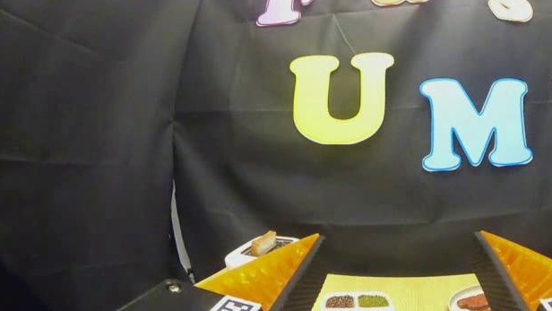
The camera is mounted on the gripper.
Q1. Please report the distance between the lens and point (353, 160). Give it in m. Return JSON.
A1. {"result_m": 0.775}

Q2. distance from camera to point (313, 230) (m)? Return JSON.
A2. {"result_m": 0.807}

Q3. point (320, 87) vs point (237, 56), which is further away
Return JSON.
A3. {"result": "point (237, 56)"}

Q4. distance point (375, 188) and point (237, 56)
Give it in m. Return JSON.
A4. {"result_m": 0.653}

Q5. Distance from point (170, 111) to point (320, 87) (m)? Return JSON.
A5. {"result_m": 0.546}

